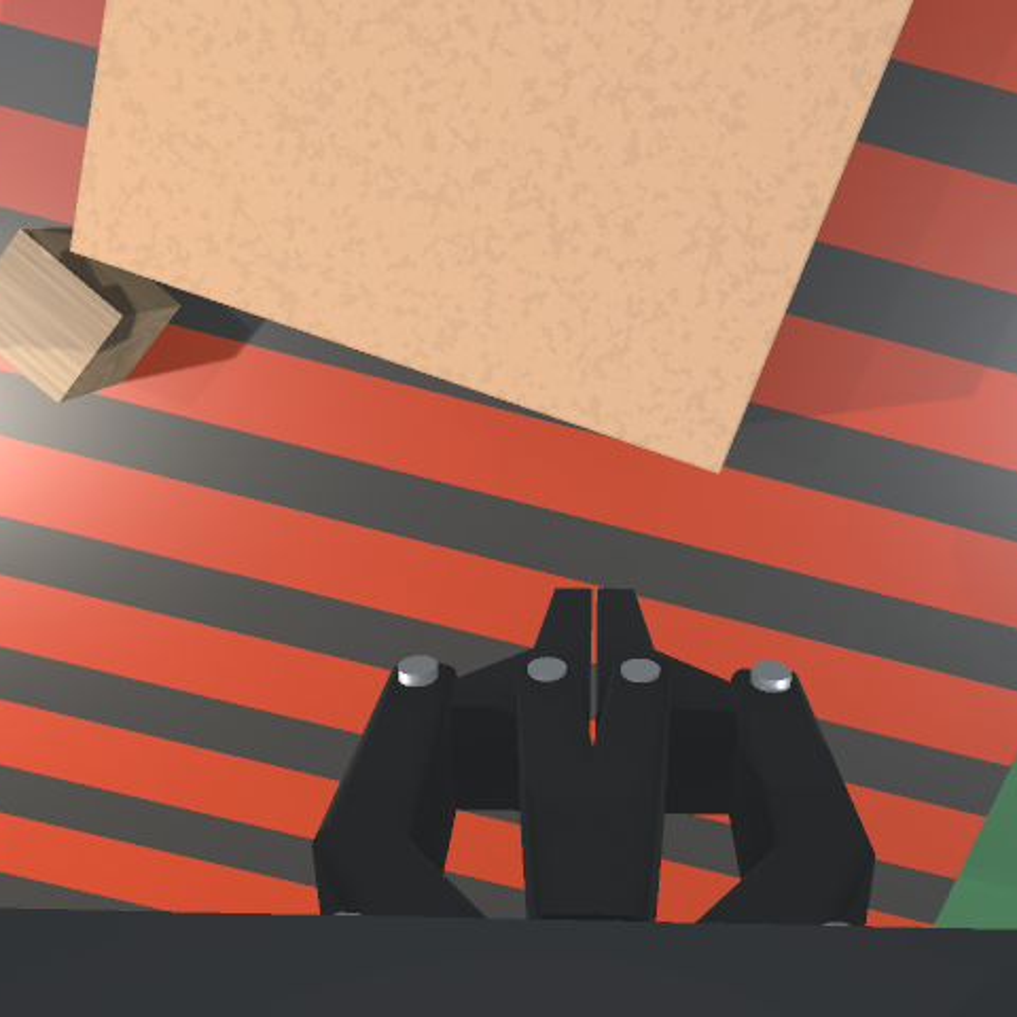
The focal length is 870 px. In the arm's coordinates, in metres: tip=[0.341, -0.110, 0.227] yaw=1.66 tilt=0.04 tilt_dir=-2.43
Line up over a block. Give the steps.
Block: pixel (66, 314)
Spot straight below the gripper: (607, 416)
Error right in the image ≈ -0.150 m
Error up in the image ≈ 0.034 m
Image right, in the arm's axes = (cos(yaw), sin(yaw)) = (cos(1.66), sin(1.66)) = (-0.089, 0.996)
Image up, in the arm's axes = (-sin(yaw), cos(yaw)) = (-0.996, -0.089)
Move = error right × image right + error up × image up = -0.150 × (-0.089, 0.996) + 0.034 × (-0.996, -0.089) = (-0.021, -0.152) m
New position = tip + move = (0.341, -0.110) + (-0.021, -0.152) = (0.320, -0.262) m
Length of the move = √((-0.021)² + (-0.152)²) = 0.153 m
Lined up already (within 0.02 m)? 0.153 ≥ 0.02, so no
